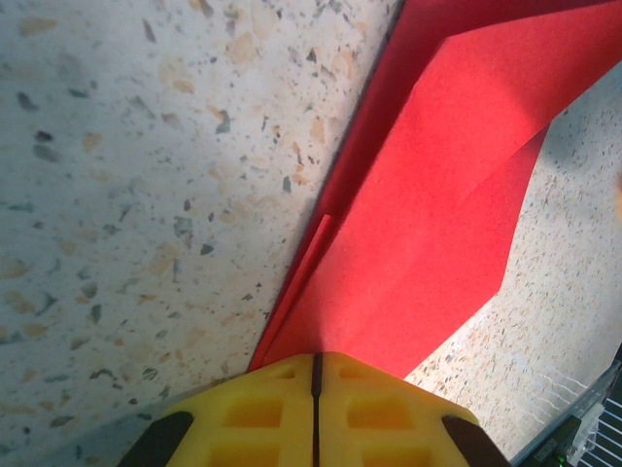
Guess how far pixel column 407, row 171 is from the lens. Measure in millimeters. Estimated at 87 mm.
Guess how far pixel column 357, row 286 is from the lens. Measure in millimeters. Estimated at 91 mm.
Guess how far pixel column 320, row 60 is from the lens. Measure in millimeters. Estimated at 68 mm.
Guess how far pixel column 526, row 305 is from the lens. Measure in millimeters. Estimated at 186 mm.
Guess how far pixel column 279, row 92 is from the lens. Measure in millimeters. Estimated at 65 mm.
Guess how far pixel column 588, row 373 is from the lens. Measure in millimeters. Estimated at 391 mm.
